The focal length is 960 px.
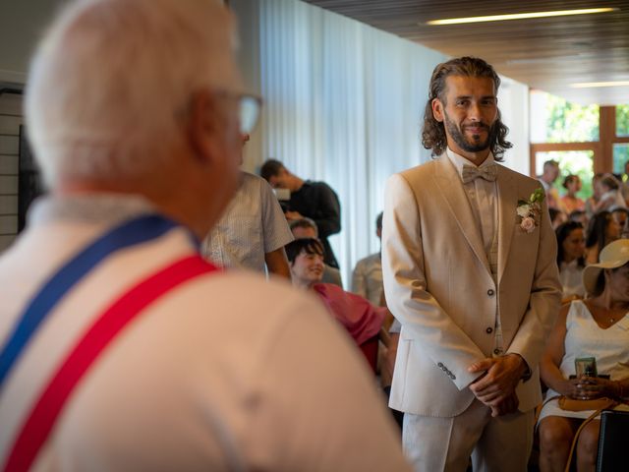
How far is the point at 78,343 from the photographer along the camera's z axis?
2.81 feet

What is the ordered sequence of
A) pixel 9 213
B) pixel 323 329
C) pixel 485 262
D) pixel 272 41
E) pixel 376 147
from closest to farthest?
pixel 323 329
pixel 485 262
pixel 9 213
pixel 272 41
pixel 376 147

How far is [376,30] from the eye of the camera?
37.9ft

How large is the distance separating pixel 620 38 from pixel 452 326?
18.7ft

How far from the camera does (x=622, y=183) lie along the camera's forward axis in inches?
546

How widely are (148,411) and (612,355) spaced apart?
3.98 metres

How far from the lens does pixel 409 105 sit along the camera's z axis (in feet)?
42.4

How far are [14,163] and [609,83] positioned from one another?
8149 mm

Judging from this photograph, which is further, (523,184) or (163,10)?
(523,184)

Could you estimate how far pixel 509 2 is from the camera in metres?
6.15

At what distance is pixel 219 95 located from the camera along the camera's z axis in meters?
0.97

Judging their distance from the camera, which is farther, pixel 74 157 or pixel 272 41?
pixel 272 41

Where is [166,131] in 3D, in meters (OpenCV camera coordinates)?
(-0.14, -0.10, 0.93)

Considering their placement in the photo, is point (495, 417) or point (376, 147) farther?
point (376, 147)

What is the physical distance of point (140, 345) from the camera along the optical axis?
0.83 meters

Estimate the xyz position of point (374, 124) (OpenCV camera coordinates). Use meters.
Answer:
(0.75, -1.38, 11.88)

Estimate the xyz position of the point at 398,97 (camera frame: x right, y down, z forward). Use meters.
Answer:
(1.10, -1.80, 12.58)

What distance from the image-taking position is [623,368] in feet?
14.6

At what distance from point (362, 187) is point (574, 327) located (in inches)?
273

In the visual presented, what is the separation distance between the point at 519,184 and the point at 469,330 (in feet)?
1.68

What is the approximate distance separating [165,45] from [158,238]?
188 millimetres

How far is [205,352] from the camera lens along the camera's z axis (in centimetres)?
83

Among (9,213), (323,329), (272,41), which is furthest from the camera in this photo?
(272,41)
